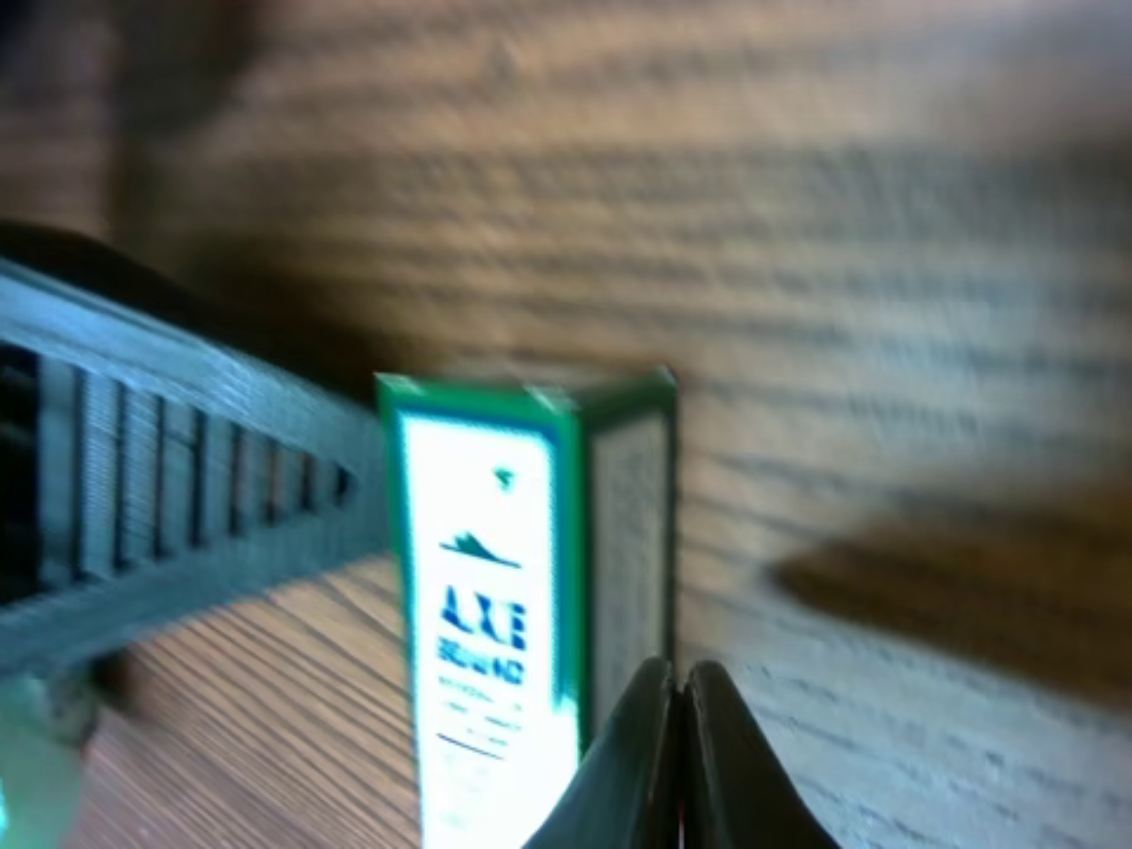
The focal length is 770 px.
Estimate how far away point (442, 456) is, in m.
0.10
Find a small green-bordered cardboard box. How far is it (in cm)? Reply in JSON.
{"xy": [534, 449], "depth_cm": 9.0}
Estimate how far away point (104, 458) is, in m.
0.10
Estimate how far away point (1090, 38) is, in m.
0.08
